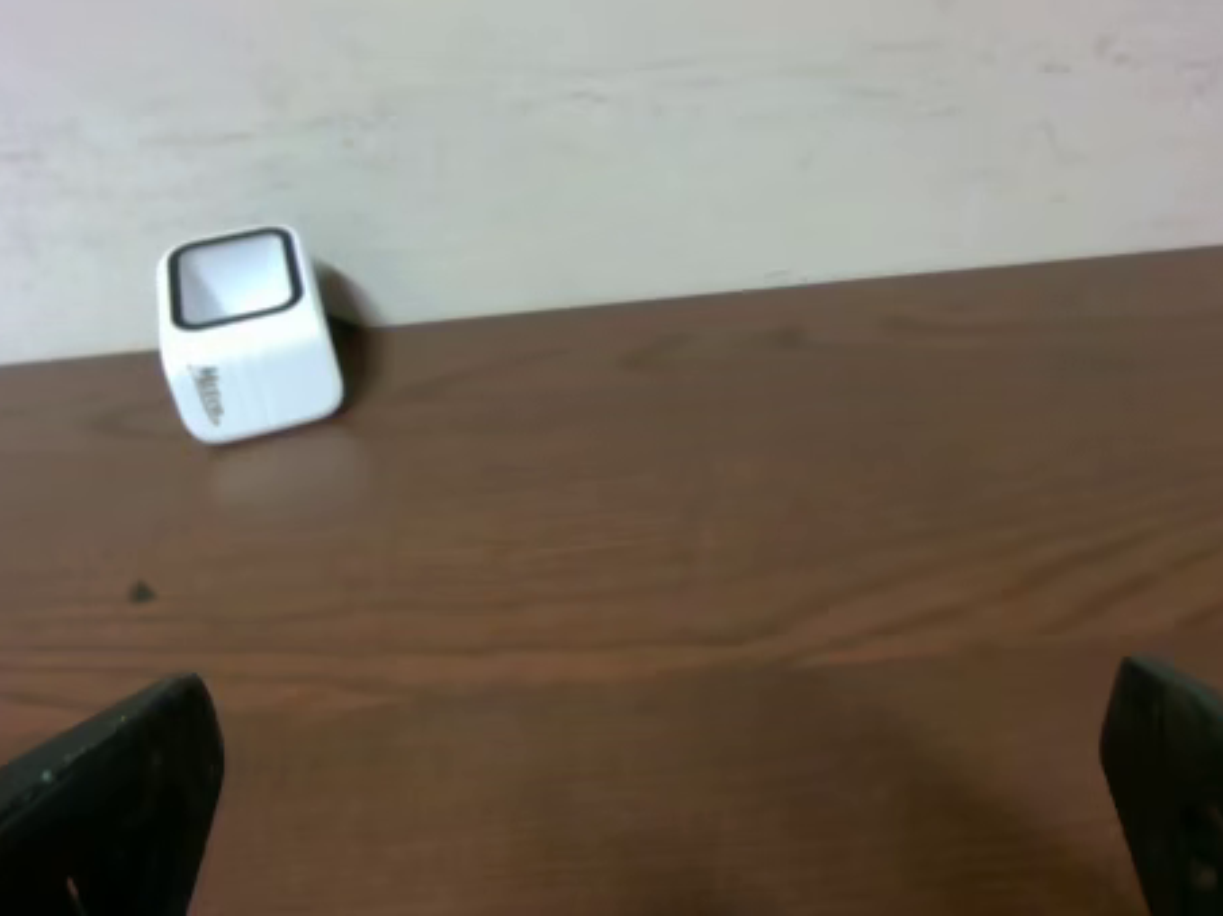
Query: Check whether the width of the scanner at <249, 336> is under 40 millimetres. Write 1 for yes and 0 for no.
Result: 0
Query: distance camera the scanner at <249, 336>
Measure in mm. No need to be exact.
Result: 468 millimetres.
